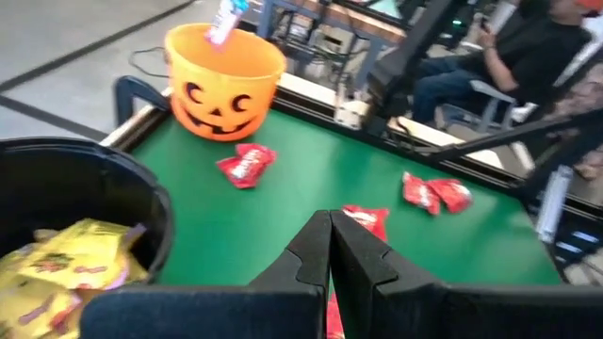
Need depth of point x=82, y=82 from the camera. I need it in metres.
~1.846 metres.
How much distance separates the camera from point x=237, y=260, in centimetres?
~36.7 centimetres.
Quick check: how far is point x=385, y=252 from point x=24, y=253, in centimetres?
~30.0 centimetres.
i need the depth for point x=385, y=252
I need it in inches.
~2.8 inches.
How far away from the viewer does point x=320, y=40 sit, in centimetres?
~298.7 centimetres.
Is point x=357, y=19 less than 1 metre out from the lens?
No.
